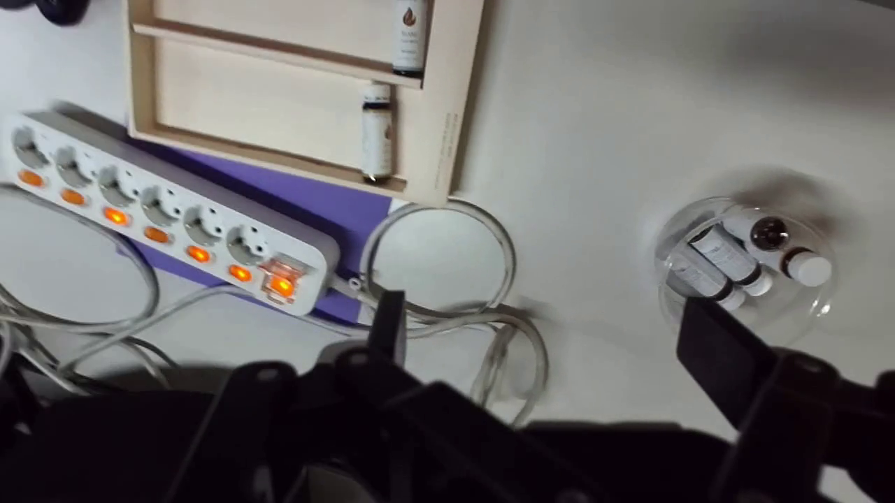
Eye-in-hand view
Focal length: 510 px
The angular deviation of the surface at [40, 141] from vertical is 75°.
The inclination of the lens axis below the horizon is 68°.
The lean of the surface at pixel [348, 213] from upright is 90°.
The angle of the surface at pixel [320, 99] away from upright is 90°.
